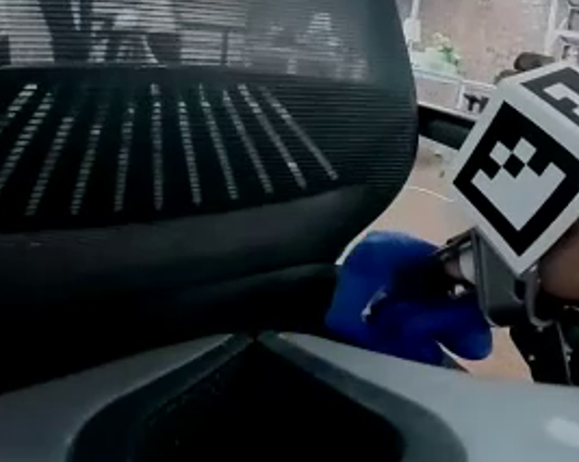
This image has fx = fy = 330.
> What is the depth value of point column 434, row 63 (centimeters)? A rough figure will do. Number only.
257
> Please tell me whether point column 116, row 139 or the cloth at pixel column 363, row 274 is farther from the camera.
cloth at pixel column 363, row 274
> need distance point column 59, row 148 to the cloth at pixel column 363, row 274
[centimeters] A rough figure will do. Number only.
27
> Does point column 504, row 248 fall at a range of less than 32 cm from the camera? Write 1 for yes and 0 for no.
1
